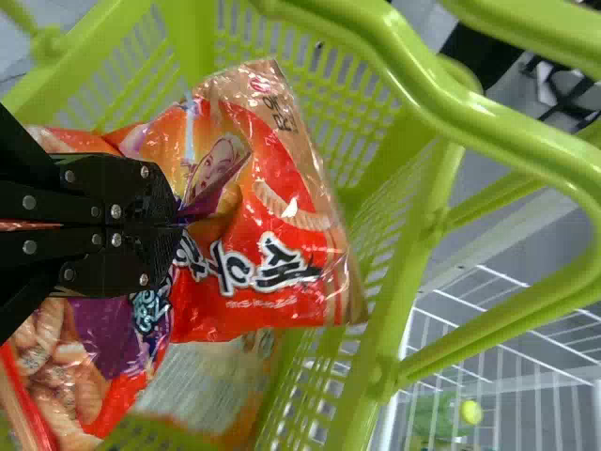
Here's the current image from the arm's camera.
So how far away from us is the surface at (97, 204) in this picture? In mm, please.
118
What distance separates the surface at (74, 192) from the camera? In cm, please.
11.2
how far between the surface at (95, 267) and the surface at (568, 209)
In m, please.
0.277
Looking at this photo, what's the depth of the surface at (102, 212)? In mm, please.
121
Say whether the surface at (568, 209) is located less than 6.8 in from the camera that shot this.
Nope.
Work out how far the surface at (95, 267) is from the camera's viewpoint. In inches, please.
4.7
